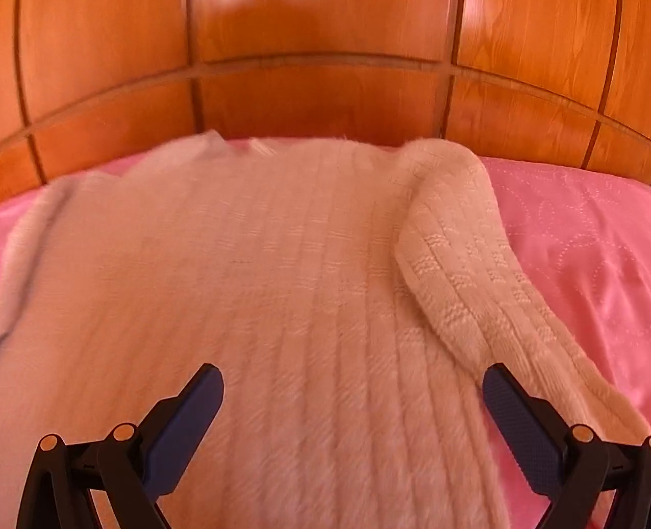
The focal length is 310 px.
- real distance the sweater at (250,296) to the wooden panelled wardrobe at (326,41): 0.392 m.
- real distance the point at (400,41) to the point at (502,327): 0.439 m.
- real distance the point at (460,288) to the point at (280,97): 0.407 m.
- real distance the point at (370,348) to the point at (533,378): 0.094 m.
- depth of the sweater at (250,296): 0.204 m.
